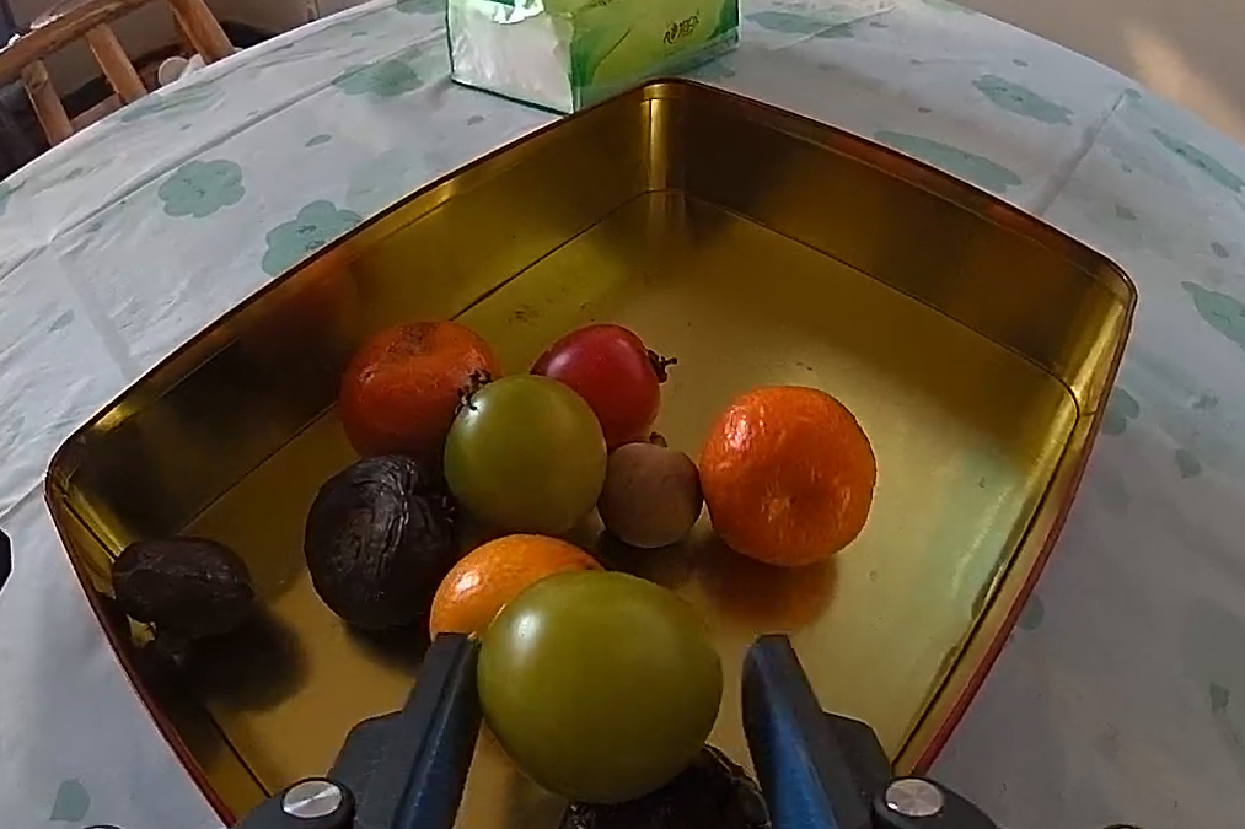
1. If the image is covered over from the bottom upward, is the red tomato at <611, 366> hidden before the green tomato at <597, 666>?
no
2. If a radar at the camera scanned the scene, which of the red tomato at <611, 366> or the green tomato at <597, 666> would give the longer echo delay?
the red tomato
